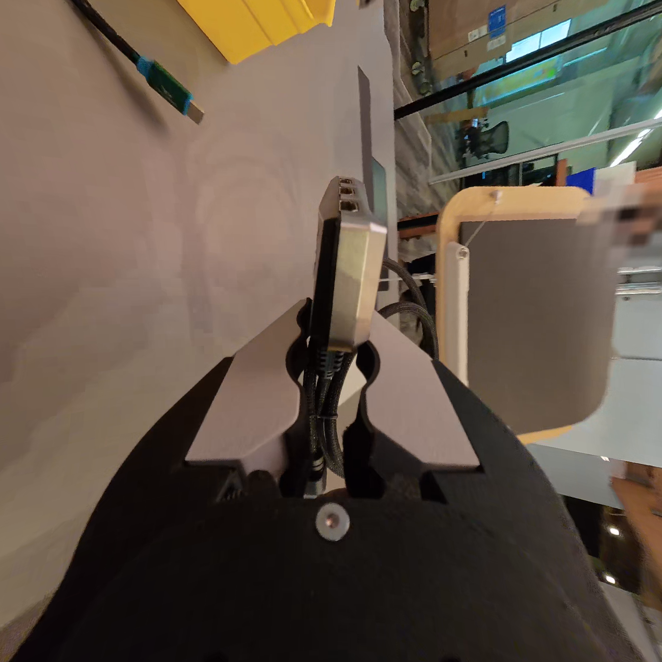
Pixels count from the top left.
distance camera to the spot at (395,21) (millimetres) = 2523
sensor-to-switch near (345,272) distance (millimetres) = 79
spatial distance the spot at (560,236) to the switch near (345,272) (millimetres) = 408
